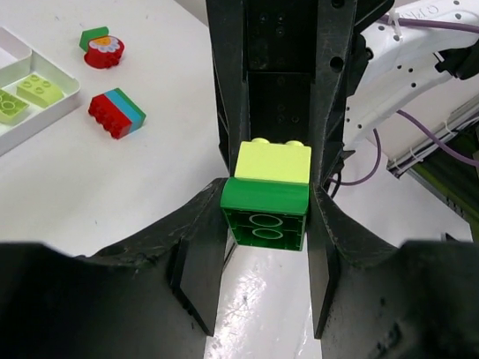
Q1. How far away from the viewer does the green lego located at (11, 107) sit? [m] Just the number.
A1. 0.437

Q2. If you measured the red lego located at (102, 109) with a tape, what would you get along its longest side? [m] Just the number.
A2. 0.069

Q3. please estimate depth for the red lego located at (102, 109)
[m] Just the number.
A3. 0.499

